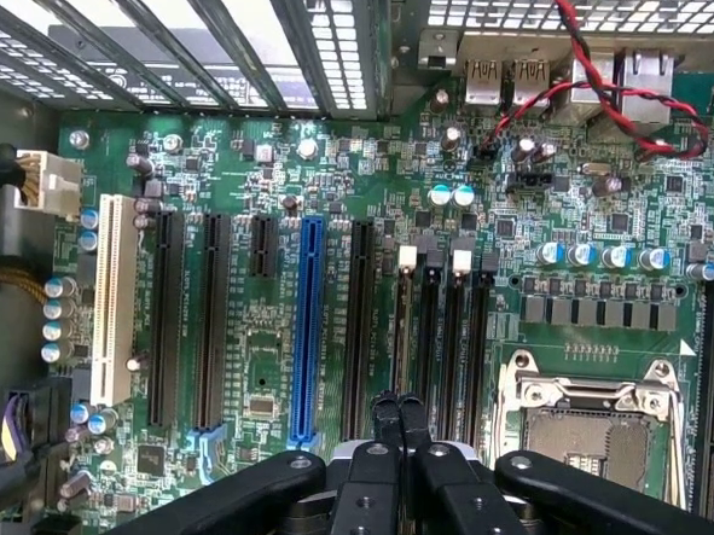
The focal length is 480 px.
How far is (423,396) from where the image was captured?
19.3 centimetres

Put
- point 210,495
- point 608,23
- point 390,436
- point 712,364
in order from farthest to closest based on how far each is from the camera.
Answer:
point 712,364, point 608,23, point 390,436, point 210,495

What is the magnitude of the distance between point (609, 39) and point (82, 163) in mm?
210

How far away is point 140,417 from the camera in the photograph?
203 mm

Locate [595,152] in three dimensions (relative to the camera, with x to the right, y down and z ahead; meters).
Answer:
(0.097, -0.047, 0.193)

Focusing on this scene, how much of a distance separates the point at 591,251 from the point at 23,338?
234 mm

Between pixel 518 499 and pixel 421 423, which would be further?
pixel 421 423

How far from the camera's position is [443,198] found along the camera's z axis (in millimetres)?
188

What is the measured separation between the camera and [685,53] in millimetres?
164

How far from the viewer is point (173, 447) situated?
0.20 metres

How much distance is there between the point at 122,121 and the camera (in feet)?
0.67

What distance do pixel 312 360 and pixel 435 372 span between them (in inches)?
1.99

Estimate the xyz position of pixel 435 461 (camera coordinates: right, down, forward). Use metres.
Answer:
(0.018, 0.044, 0.107)

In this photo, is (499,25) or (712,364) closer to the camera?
(499,25)

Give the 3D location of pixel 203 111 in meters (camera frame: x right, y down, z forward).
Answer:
(-0.065, -0.066, 0.204)

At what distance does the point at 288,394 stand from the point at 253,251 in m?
0.06

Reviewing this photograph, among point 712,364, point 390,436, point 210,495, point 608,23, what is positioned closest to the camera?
point 210,495

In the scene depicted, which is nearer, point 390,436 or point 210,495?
point 210,495

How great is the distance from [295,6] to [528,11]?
77mm

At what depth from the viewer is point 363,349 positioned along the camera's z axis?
0.635 ft

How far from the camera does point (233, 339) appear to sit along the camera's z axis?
20.1cm

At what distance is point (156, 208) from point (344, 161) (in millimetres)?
81

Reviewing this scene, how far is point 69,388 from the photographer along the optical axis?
7.95 inches
